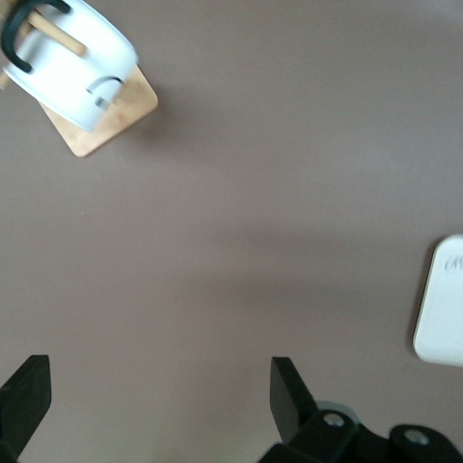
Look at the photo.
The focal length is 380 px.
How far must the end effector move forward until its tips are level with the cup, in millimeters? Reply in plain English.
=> It's 179 millimeters.
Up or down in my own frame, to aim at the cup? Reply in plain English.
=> Shift up.
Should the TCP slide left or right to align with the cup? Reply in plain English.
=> Hmm, left.
